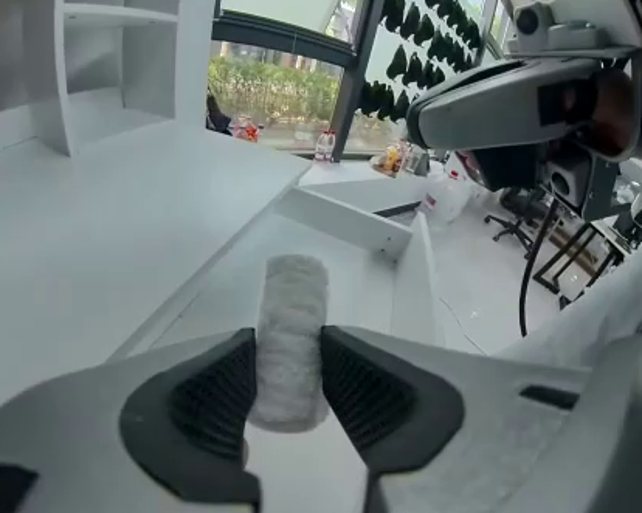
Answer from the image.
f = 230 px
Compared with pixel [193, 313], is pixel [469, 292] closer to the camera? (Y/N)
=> N
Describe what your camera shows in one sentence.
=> Black-padded gripper fingers hold a fuzzy whitish roll above an open white drawer, with another robot arm at the right and large windows behind.
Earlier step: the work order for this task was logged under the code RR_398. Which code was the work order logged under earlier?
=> RR_398
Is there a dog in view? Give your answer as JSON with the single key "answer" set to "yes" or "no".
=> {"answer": "no"}
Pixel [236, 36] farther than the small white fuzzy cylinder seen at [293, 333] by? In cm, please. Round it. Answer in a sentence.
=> Taking the small white fuzzy cylinder seen at [293, 333] as the reference, pixel [236, 36] is farther away by 59 cm.
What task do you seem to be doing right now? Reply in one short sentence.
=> I seem to be moving a fuzzy white roll into or out of an open white drawer.
